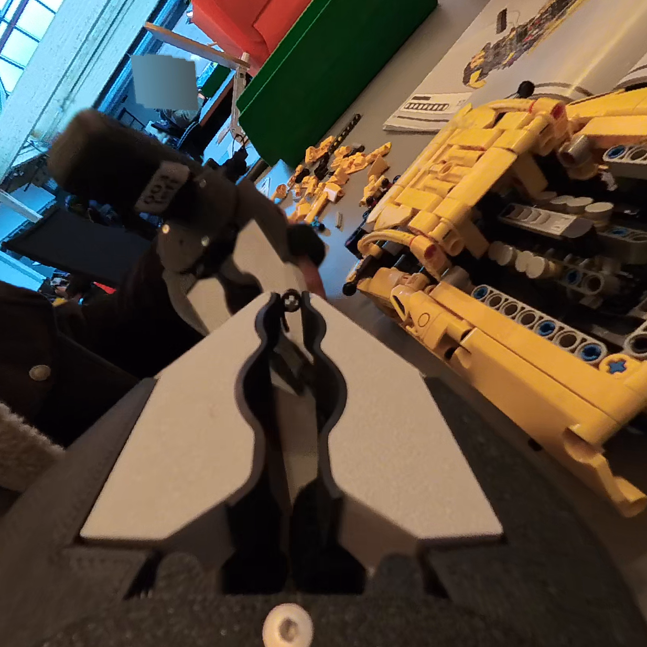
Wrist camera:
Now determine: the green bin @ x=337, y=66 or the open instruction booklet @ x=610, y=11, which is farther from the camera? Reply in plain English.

It's the green bin.

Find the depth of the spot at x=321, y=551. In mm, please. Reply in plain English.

Approximately 198 mm.

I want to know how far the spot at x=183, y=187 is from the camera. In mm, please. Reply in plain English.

284 mm, roughly.

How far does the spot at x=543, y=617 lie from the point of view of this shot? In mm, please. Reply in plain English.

It's about 55 mm away.

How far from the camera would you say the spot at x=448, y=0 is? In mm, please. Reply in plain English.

Estimated at 532 mm.

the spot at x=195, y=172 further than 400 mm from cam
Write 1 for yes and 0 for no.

0

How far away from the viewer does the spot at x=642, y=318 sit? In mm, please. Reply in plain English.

I'd say 138 mm.

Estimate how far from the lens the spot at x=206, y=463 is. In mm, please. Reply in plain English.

It's 73 mm away.

